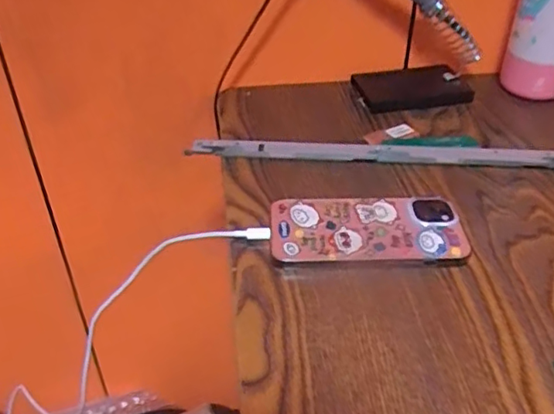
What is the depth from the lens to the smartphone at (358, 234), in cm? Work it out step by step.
Opposite edges: (270, 229), (462, 227)
Actual span parallel to the image plane ≈ 14.6 cm
Apparent span = sqrt((462 - 270)^2 + (229 - 227)^2) = 192 px
Focal length ≈ 570 px
Depth = focal length * actual span / apparent span = 570 * 14.6 / 192 = 43.3 cm
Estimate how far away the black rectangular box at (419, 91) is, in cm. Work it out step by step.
Opposite edges: (359, 94), (467, 83)
Actual span parallel to the image plane ≈ 11.4 cm
Apparent span = sqrt((467 - 359)^2 + (94 - 83)^2) = 109 px
Depth = focal length * actual span / apparent span = 570 * 11.4 / 109 = 59.6 cm
